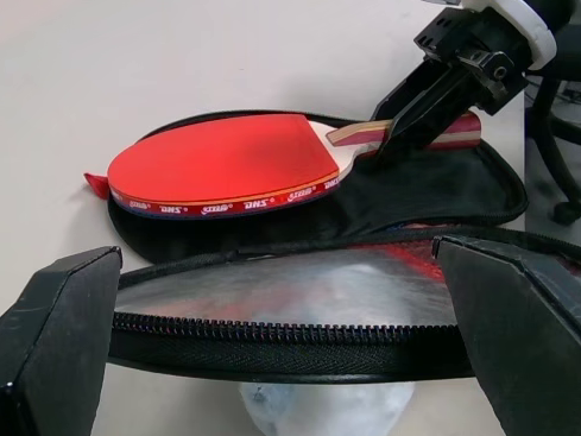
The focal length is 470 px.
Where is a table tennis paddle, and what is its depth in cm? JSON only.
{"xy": [252, 163], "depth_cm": 28.5}
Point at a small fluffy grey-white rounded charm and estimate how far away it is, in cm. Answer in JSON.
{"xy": [321, 421], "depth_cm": 17.1}
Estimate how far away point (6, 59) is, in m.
0.47
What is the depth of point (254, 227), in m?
0.27
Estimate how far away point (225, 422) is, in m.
0.19
